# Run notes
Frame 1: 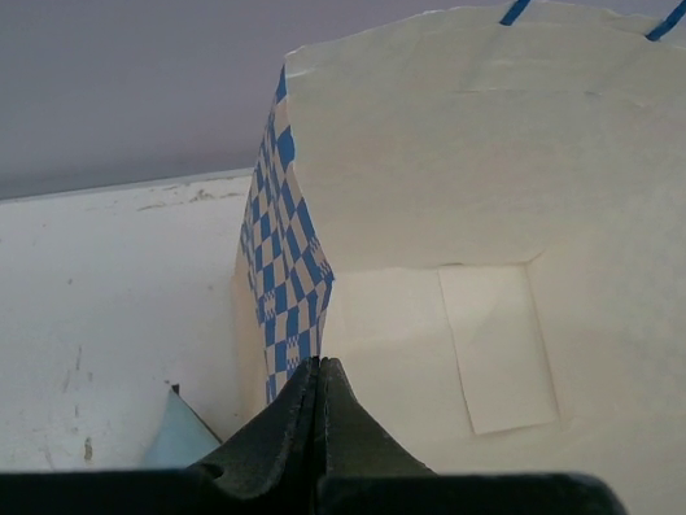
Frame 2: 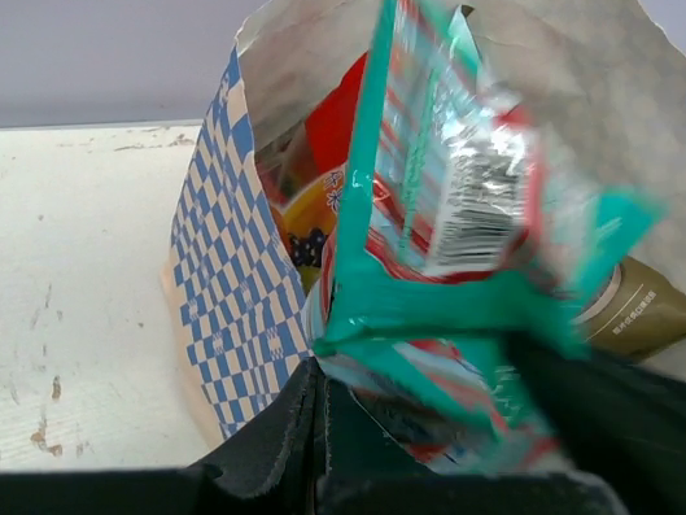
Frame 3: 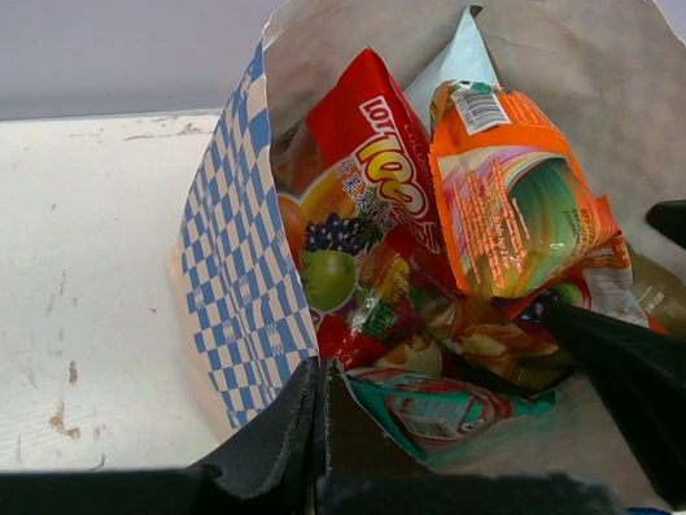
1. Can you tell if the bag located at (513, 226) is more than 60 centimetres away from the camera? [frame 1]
no
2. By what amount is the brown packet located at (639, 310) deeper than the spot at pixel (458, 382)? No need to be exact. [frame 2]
Roughly 14 centimetres.
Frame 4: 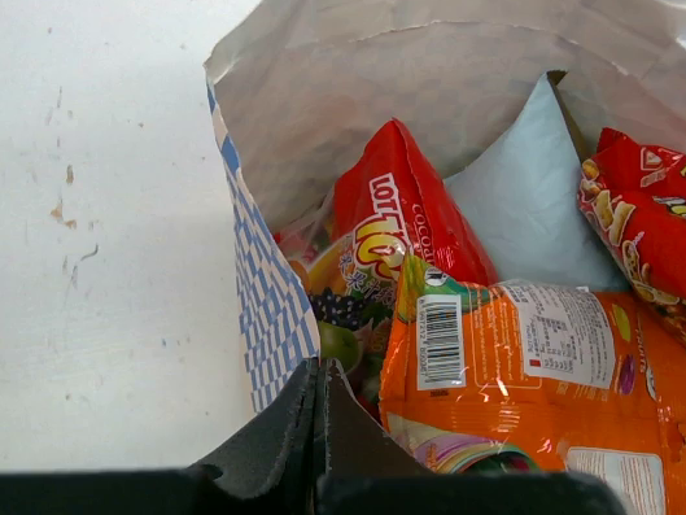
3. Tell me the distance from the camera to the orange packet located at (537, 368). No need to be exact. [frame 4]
Its depth is about 18 centimetres.
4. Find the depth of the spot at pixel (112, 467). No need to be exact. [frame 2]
Close to 34 centimetres.
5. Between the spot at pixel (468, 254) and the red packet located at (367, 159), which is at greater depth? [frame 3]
The red packet located at (367, 159) is farther.
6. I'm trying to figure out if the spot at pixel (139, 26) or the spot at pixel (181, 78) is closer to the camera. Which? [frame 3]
Should be the spot at pixel (139, 26).
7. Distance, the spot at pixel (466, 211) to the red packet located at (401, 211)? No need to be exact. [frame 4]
Estimated: 6 centimetres.
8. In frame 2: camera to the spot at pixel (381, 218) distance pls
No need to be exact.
Looks like 11 centimetres.
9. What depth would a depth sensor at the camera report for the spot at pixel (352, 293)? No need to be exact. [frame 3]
It's 26 centimetres away.
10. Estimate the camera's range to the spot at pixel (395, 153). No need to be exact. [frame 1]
Looks like 27 centimetres.
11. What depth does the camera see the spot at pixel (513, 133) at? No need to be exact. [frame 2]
Somewhere near 10 centimetres.
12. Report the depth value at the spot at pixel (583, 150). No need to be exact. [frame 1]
I'd estimate 30 centimetres.
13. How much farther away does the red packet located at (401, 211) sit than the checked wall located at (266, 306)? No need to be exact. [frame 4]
That's about 4 centimetres.
